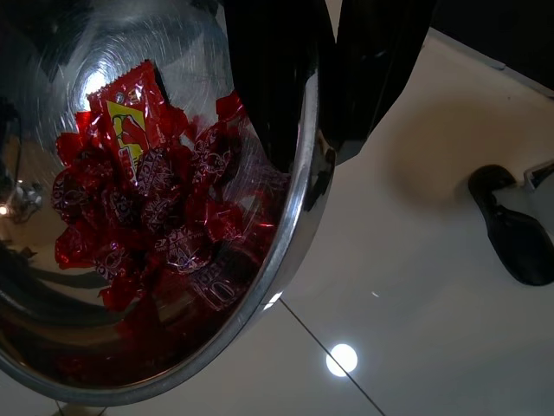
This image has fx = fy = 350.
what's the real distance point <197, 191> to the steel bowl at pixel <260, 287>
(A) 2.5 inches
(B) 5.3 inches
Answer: (A)
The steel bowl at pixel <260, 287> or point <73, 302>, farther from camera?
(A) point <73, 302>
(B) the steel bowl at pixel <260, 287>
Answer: (A)
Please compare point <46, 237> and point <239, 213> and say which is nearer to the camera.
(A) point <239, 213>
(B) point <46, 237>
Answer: (A)
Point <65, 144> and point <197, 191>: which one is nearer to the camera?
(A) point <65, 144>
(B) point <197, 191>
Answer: (B)
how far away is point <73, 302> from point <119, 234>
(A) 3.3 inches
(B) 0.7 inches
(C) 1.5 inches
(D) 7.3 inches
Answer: (C)
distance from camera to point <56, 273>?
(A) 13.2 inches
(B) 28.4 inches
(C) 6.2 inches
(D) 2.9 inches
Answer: (C)
